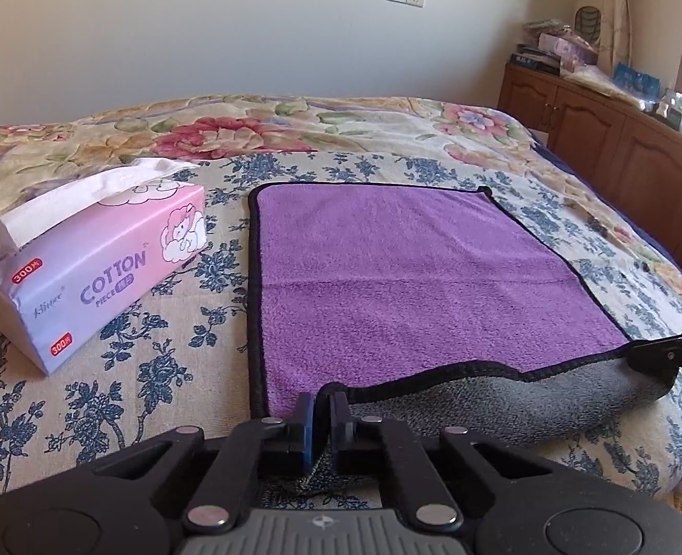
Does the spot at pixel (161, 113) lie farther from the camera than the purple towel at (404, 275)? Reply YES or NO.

YES.

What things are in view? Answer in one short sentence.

A towel, a tissue box, floral bedding, a wooden cabinet with items on top, and a black gripper are in view.

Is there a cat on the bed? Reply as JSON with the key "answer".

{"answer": "no"}

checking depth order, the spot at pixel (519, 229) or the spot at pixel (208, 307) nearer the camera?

The spot at pixel (208, 307).

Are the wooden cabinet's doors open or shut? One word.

Shut

